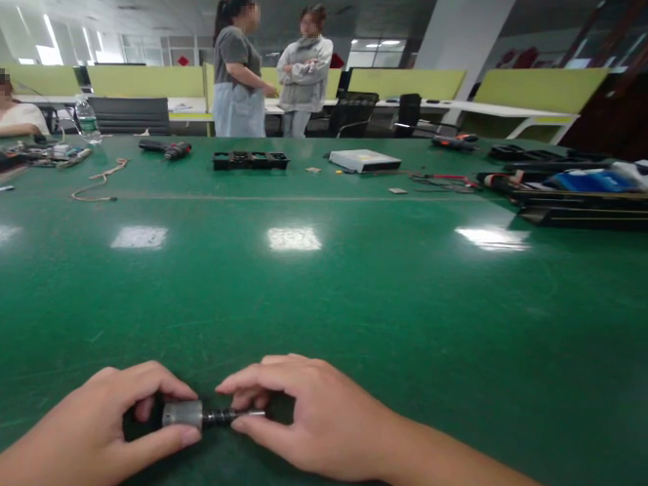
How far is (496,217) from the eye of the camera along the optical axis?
0.81 metres

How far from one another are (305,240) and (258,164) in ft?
1.63

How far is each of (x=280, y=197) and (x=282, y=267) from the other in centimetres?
32.3

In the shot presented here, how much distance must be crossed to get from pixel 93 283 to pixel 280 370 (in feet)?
1.02

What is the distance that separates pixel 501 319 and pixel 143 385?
427mm

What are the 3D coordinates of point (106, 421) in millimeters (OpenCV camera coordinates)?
(-150, 167, 196)

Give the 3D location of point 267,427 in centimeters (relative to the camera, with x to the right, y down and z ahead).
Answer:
(-4.5, 18.5, 24.7)

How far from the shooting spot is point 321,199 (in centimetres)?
75.7

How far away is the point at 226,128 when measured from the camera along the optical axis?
1916 millimetres

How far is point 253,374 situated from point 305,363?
1.70 inches

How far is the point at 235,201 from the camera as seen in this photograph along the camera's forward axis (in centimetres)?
67.4

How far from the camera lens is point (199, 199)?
660 mm

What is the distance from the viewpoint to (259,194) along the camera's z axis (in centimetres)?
73.4

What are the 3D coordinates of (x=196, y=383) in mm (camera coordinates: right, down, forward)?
(-122, 181, 292)

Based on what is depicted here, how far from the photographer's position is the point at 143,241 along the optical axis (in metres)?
0.47

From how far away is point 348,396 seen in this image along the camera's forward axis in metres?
0.25

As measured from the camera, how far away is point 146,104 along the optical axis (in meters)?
1.55
